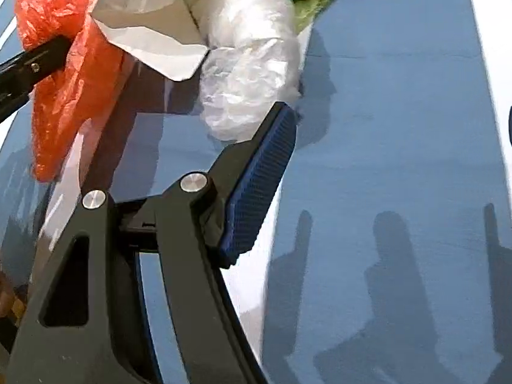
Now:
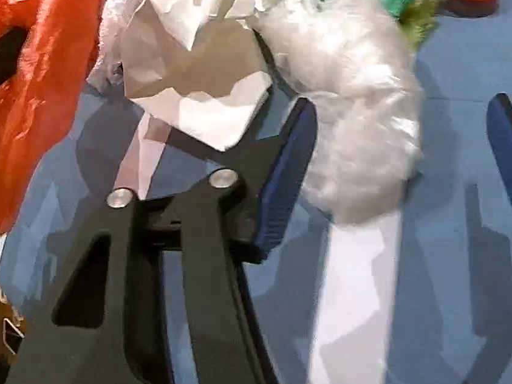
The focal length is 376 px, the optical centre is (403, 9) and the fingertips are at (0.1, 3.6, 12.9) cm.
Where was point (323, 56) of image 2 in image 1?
[226, 20]
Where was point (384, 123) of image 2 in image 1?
[261, 65]
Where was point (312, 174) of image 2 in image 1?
[210, 109]
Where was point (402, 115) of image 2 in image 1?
[275, 58]
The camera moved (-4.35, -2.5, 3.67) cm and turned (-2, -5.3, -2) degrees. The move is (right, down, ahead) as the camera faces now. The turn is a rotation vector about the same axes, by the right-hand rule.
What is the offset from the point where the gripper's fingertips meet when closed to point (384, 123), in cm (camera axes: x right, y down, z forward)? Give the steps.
Match in image 1: (261, 65)
Lens distortion: too large to triangulate
Depth ≈ 13.6 cm
Right of the camera ≈ -0.7 cm
Down from the camera ≈ 4.3 cm
From the fingertips = (right, down, depth) − fingertips = (-0.7, 4.3, 13.6) − (0.1, 3.6, 12.9) = (-0.8, 0.7, 0.7) cm
Between the fingers? yes
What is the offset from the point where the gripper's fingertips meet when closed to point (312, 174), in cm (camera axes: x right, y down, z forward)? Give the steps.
Match in image 1: (210, 109)
Lens distortion: large, but it mostly cancels out here
Corrected for the turn = (210, 109) rotated by (2, 5.3, 2) degrees = (250, 85)
Shift in y = 85 − 174 = -89 px
Pixels from centre = 85 − 9 = 76 px
Depth = (focal length × move down − pixels from centre × move ahead) ÷ shift = (376 × (-2.5) − 76 × 3.67) ÷ (-89) = (-940 − 278.92) ÷ (-89) = -1218.92 ÷ (-89) = 13.7 cm
Right of the camera ≈ -3.7 cm
Down from the camera ≈ 6.6 cm
From the fingertips = (right, down, depth) − fingertips = (-3.7, 6.6, 13.7) − (0.1, 3.6, 12.9) = (-3.8, 3.0, 0.8) cm
Between the fingers? no
